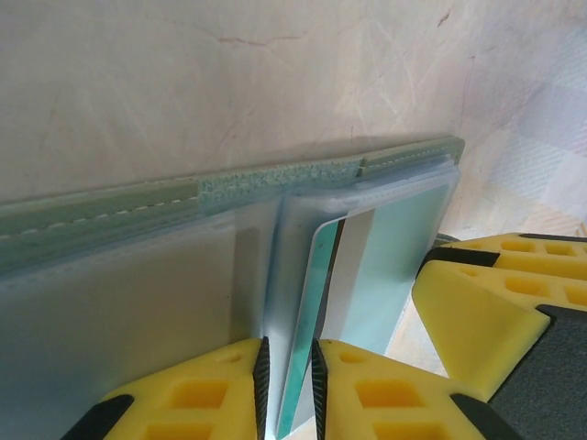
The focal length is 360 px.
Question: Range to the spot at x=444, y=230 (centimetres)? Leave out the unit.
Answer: 16.0

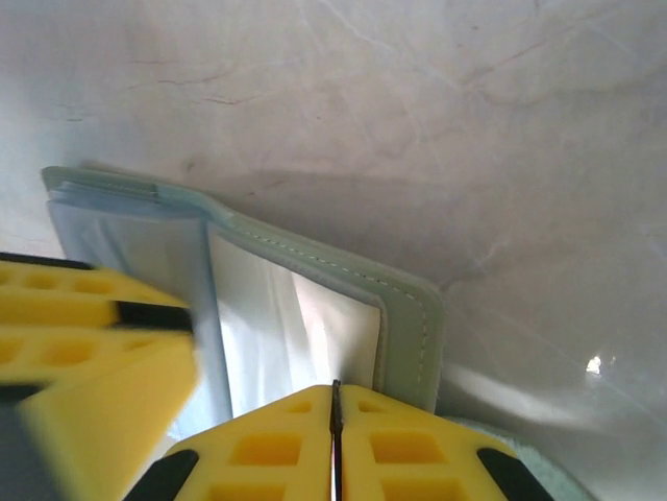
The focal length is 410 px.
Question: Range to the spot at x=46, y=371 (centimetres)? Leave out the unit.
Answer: 8.0

